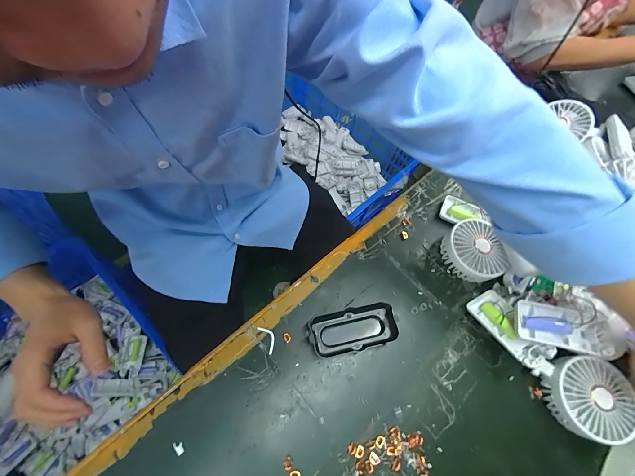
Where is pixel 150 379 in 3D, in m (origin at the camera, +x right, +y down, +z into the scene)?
(-0.416, 0.353, 0.689)

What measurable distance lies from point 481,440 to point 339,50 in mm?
424

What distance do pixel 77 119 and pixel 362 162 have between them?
0.93 meters

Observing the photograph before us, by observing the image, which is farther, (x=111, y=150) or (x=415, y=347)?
(x=415, y=347)

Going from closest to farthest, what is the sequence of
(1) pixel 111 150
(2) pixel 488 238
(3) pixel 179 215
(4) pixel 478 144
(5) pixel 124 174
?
1. (4) pixel 478 144
2. (1) pixel 111 150
3. (5) pixel 124 174
4. (2) pixel 488 238
5. (3) pixel 179 215

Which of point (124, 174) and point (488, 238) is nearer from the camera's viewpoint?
point (124, 174)

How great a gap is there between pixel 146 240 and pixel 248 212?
177mm

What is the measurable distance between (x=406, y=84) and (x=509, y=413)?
0.39 m

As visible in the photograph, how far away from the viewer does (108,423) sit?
665 mm

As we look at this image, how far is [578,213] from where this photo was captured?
21.6 cm

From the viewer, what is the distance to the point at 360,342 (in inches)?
13.63

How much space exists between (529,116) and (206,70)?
245mm

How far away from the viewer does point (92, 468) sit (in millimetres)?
289

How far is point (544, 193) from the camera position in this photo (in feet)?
0.71

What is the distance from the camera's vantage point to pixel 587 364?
1.036 ft

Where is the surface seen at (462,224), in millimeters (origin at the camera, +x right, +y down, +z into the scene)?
(208, -19, 392)

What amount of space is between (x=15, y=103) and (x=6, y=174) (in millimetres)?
74

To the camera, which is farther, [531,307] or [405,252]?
[405,252]

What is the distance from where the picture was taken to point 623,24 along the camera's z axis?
73.3cm

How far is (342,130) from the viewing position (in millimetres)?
1083

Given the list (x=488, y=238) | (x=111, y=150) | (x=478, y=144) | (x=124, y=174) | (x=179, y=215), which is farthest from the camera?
(x=179, y=215)

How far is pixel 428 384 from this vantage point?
338 mm

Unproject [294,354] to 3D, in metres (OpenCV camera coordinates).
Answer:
(-0.029, 0.146, 0.346)
